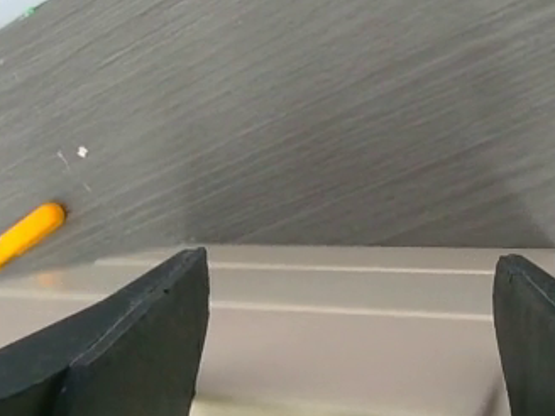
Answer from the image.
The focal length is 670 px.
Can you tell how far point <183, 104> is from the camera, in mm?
I'd say 425mm.
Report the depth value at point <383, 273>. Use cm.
Roughly 31.3cm.
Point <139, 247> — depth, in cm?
The camera is 44.7cm from point <139, 247>.
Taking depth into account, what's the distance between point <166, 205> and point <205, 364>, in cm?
Around 28.2cm.
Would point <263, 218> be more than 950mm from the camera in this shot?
No.
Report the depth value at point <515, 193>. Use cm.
Roughly 33.6cm from the viewpoint.
